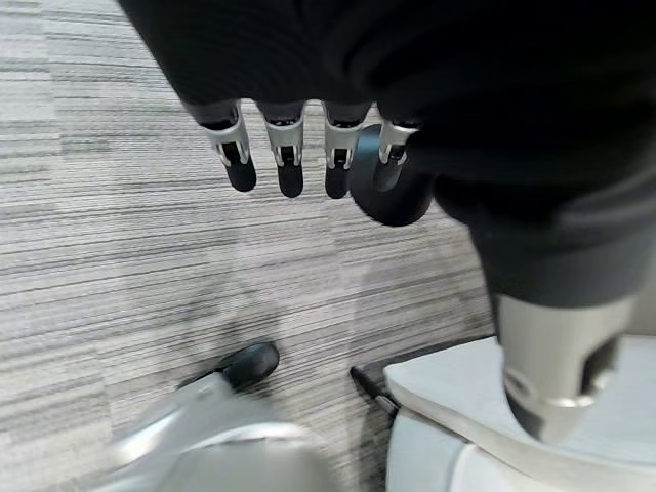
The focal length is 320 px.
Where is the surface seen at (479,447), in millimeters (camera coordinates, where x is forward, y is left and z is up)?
(357, -160, -203)

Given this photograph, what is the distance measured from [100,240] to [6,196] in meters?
0.16

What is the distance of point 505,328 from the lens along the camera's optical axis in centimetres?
8.0

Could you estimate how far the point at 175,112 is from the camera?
0.64 meters

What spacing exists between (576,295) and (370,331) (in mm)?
652

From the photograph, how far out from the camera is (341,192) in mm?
201

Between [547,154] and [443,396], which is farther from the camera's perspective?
[443,396]

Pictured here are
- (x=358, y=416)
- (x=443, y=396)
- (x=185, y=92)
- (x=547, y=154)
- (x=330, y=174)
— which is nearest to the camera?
(x=547, y=154)

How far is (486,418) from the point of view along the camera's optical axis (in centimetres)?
35.2

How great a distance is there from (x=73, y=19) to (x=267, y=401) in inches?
32.33

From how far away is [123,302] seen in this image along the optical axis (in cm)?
56.7

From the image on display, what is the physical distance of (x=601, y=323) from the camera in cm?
6.8

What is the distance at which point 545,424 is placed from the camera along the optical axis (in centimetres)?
9.4

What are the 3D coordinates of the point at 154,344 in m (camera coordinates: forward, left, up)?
(0.571, 0.320, -0.143)

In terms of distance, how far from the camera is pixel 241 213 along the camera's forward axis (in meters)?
0.65

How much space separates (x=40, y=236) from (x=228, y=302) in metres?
0.33

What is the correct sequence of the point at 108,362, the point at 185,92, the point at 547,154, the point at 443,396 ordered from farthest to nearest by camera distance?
the point at 108,362 > the point at 443,396 > the point at 185,92 > the point at 547,154

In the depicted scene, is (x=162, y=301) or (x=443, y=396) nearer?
(x=443, y=396)

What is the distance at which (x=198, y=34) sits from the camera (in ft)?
0.20

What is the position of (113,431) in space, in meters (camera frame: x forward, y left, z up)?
(0.534, 0.369, -0.278)

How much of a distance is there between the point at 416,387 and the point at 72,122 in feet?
2.46

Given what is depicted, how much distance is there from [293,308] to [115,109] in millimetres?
508

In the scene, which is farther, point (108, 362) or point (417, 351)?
point (417, 351)
